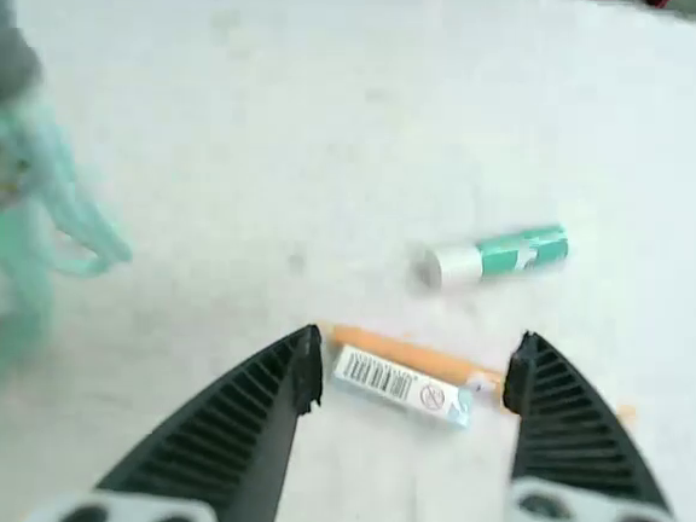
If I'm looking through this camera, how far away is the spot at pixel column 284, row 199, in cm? 32.1 centimeters from the camera.
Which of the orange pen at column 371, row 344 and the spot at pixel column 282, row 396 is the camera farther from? the orange pen at column 371, row 344
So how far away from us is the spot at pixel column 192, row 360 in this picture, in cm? Around 26.9 centimeters.
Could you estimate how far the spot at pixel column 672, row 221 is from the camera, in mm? 354 millimeters from the camera.
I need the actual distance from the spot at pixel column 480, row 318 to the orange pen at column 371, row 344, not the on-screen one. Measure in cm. About 6.5 centimeters apart.
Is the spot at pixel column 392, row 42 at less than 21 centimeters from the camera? nope
